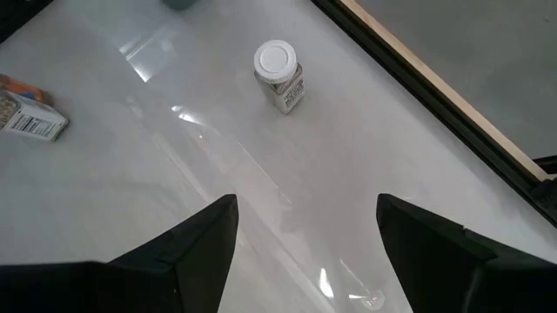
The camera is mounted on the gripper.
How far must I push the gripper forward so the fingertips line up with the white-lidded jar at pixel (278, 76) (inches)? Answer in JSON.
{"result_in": 8.1}

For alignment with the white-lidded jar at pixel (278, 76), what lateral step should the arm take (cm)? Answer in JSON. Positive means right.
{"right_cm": -1.6}

